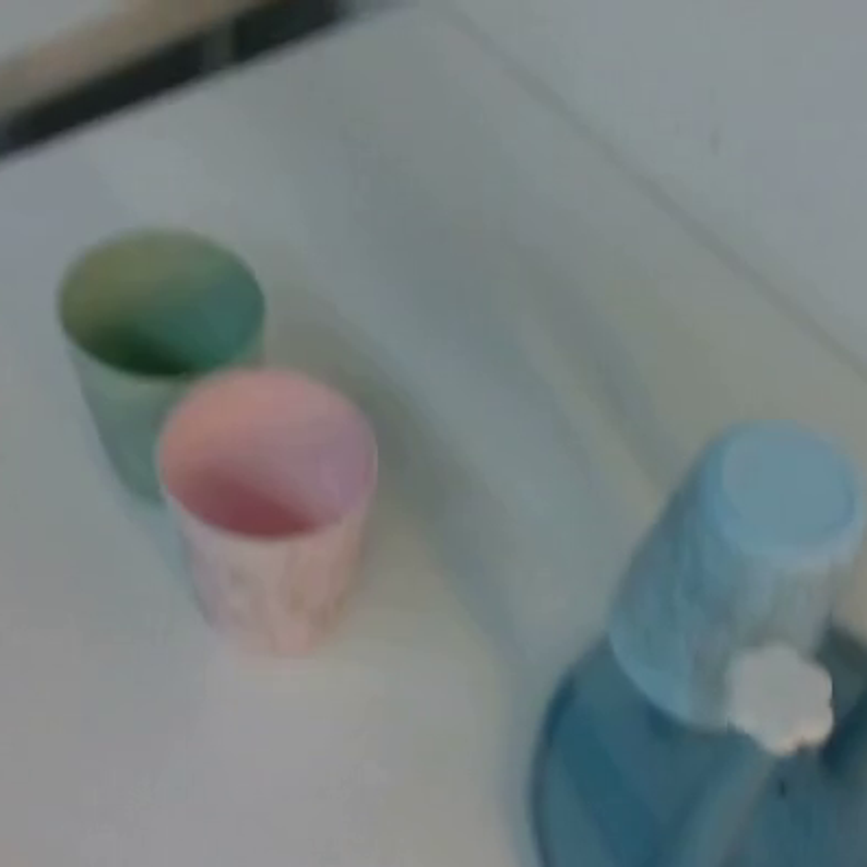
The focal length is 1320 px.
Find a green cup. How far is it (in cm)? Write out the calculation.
Position in the image: (160, 304)
Endpoints: (91, 414), (213, 246)
Size in pixels = √((213 − 91)² + (414 − 246)²) = 208 px
Actual size ≈ 8.3 cm
Distance = focal length × actual size / size in pixels = 1320 × 8.3 / 208 = 52.7 cm
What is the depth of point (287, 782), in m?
0.498
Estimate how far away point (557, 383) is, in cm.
63.9
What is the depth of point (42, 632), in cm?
52.1
